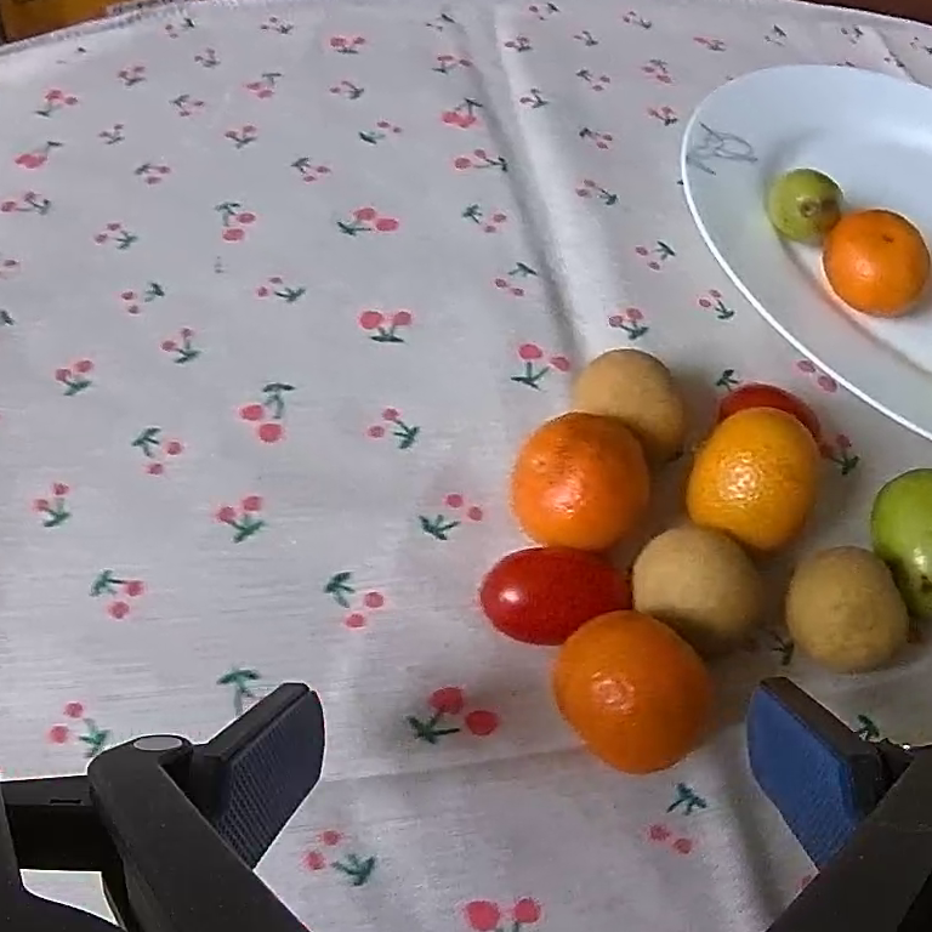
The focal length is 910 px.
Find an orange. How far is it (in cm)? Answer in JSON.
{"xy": [630, 683], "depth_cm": 16.2}
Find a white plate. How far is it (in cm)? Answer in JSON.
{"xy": [905, 147], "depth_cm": 32.3}
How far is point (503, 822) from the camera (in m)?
0.168
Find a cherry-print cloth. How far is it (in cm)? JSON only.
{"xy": [171, 339], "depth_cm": 22.8}
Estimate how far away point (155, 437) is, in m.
0.209
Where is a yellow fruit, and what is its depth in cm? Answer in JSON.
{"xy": [751, 487], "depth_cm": 19.3}
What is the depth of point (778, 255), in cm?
26.1
